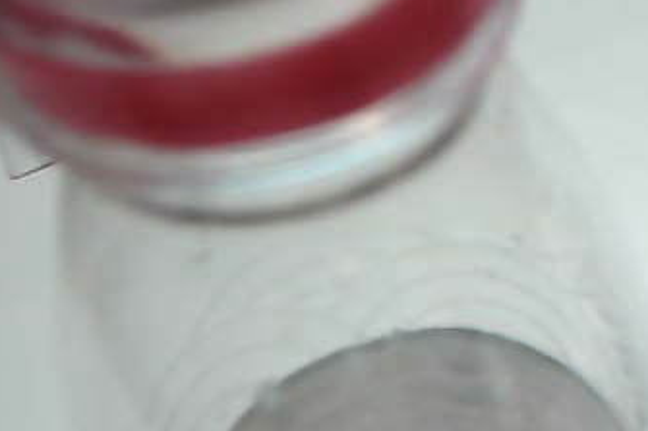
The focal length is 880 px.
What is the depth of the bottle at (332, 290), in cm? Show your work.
Actual span ≈ 19.1 cm
Edge pixels: (63, 368), (593, 216)
Span in the image = √((593 − 63)² + (368 − 216)²) = 551 px
Depth = focal length × actual span / span in the image = 880 × 19.1 / 551 = 30.5 cm
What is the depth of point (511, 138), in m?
0.34
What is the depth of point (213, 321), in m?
0.30
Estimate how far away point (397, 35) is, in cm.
38.9
